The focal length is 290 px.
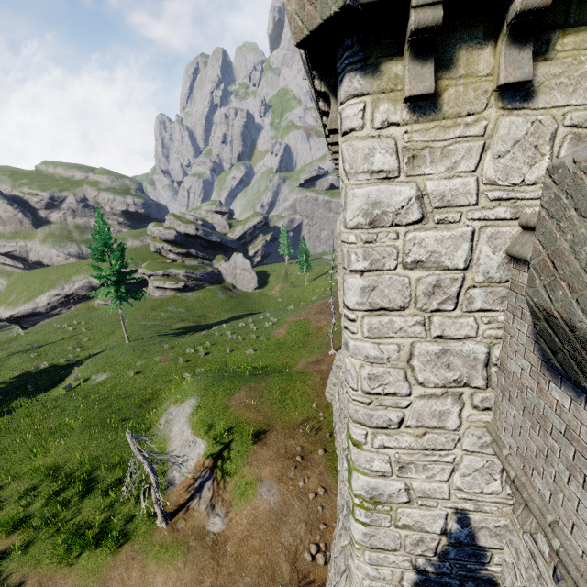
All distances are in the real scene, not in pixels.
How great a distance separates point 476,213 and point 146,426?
21130 millimetres

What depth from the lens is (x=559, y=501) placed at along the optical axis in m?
3.13

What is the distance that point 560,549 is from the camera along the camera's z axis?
324 centimetres

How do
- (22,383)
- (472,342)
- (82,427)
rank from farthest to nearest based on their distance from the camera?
(22,383), (82,427), (472,342)

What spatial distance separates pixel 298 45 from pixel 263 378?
18.6m

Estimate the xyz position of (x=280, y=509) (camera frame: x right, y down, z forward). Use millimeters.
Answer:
(-514, 8348, 11344)

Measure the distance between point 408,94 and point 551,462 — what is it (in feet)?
14.6

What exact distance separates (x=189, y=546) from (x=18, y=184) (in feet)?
298

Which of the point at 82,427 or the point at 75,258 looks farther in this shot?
the point at 75,258

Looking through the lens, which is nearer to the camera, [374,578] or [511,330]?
[511,330]

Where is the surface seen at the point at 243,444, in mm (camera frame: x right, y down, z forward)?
(-2386, 7201, 14008)

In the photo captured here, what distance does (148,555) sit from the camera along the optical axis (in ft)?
35.8

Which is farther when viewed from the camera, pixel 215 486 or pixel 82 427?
pixel 82 427

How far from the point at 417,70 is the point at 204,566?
47.8 ft

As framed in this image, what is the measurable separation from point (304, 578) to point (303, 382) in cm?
937

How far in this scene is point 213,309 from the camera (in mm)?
52750

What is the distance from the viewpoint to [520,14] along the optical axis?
2959mm

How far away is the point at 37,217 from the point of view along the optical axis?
6888 cm

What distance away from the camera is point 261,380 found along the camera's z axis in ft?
63.7

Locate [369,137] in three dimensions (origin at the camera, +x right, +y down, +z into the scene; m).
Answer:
(0.97, -2.00, 3.76)

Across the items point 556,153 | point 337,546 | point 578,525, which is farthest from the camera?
point 337,546

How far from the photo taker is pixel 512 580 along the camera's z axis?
5.02 m

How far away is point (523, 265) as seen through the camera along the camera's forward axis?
3654 millimetres
